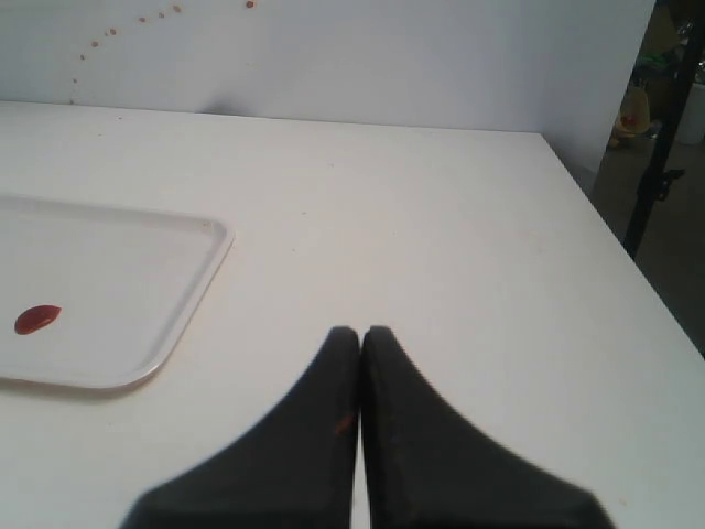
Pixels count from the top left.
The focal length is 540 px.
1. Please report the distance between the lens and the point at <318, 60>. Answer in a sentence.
Measured from the camera, the point at <318, 60> is 66.0 centimeters away.
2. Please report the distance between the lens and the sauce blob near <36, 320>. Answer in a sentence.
Measured from the camera, the sauce blob near <36, 320> is 36.3 centimeters away.
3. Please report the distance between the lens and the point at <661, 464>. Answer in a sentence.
Measured from the camera, the point at <661, 464> is 30.2 centimeters away.
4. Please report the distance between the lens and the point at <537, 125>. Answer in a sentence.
Measured from the camera, the point at <537, 125> is 70.3 centimeters away.
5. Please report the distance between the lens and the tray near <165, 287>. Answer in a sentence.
Measured from the camera, the tray near <165, 287> is 40.1 centimeters away.
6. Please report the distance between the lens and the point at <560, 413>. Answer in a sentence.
Measured from the camera, the point at <560, 413> is 32.8 centimeters away.
